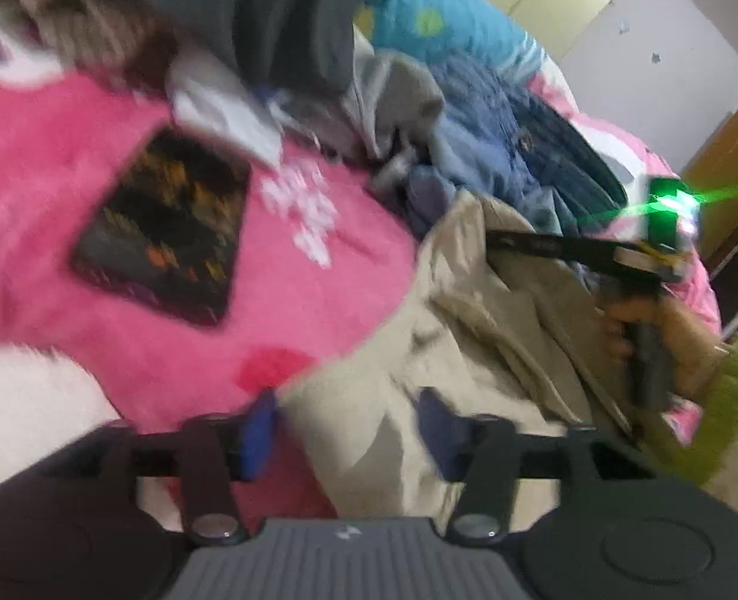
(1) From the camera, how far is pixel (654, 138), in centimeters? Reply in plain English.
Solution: It's 223.2 cm away.
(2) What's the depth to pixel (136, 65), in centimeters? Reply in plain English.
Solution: It's 27.9 cm away.
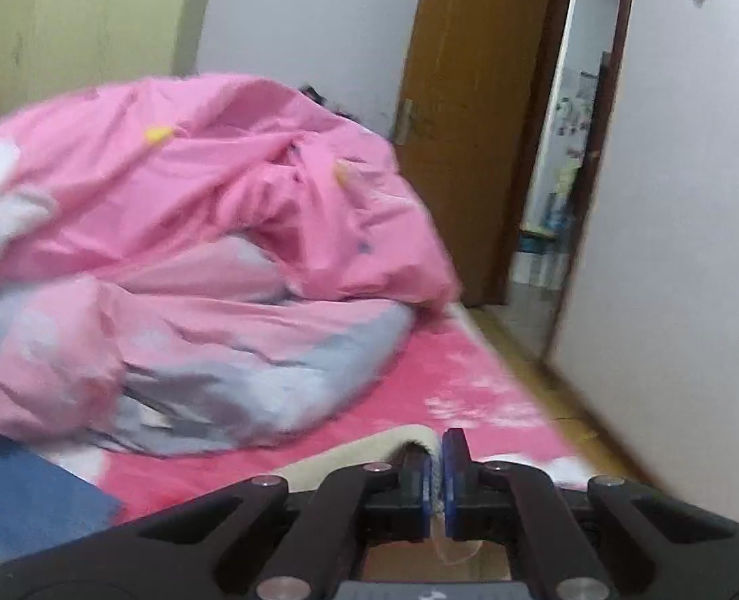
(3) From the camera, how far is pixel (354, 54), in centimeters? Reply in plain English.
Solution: It's 230.1 cm away.
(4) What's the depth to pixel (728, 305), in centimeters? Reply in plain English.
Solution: It's 107.2 cm away.
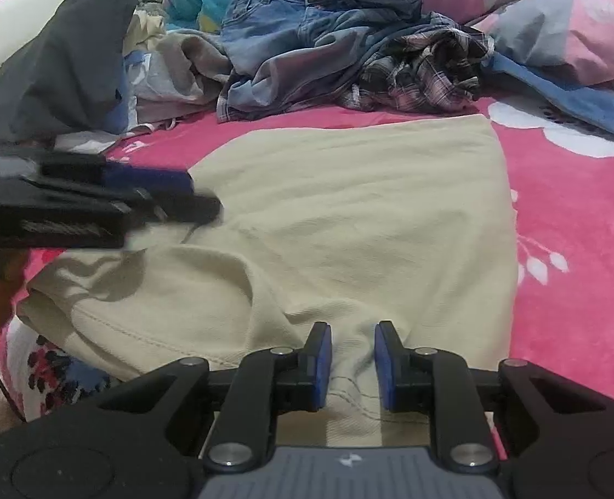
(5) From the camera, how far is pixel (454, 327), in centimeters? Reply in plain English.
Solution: It's 14.5 cm away.
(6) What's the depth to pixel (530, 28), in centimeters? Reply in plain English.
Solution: It's 43.2 cm away.
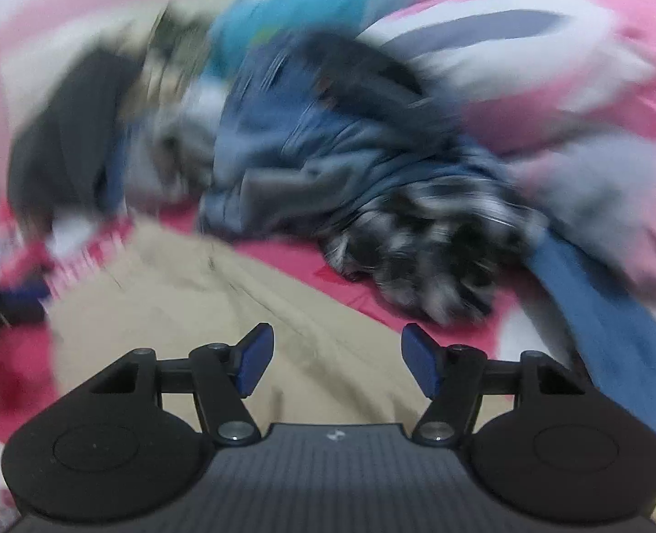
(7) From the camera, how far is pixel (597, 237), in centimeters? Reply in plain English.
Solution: It's 22.1 cm away.
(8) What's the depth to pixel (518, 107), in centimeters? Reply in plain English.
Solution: It's 26.5 cm away.
